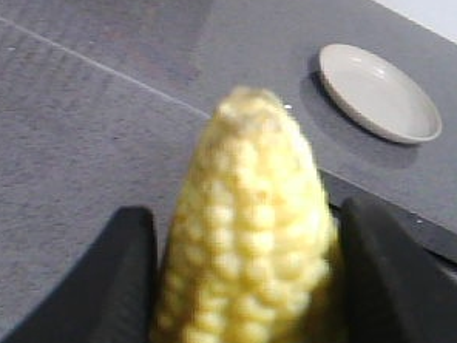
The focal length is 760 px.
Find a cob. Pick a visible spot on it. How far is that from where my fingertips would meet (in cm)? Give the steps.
Where the fingertips would meet: at (245, 253), depth ≈ 12.0 cm
Cob: at (247, 337), depth ≈ 10.2 cm
Ahead = object depth - fingertip depth = 10.2 - 12.0 = -1.8 cm
Right of the fingertips ≈ 0.0 cm
Down from the fingertips ≈ 0.6 cm
Distance = √(ahead² + right² + down²) = √((-1.8)² + 0.0² + 0.6²) = 1.9 cm
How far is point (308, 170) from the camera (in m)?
0.11
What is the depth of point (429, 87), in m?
1.23
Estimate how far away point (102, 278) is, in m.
0.09
